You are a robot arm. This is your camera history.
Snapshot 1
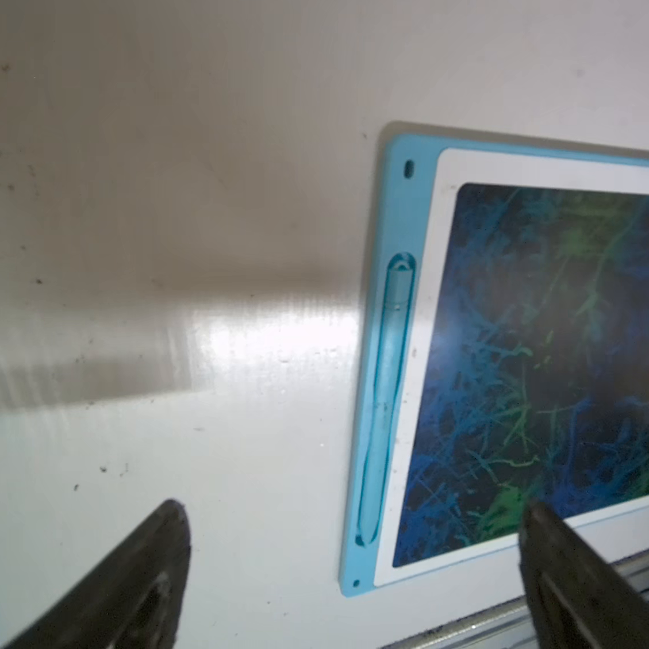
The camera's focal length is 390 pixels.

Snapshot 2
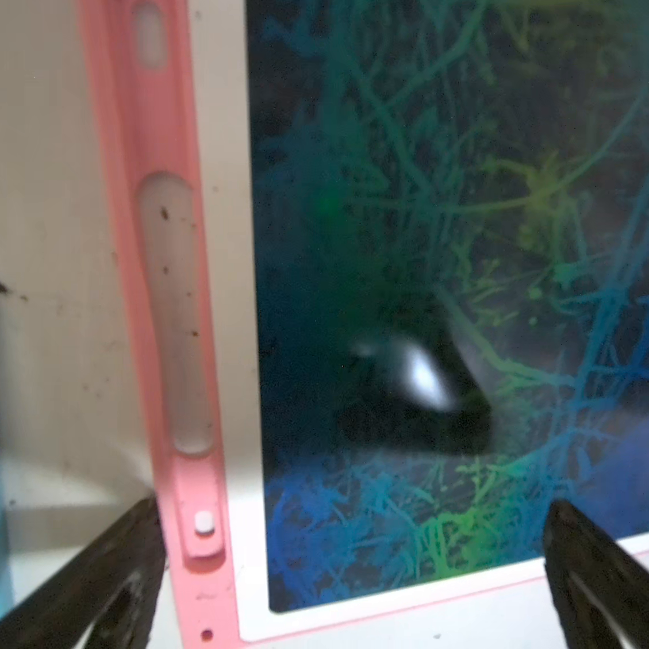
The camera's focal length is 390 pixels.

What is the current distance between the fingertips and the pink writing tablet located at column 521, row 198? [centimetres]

8.2

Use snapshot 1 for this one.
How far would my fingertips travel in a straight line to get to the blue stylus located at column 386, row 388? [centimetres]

5.0

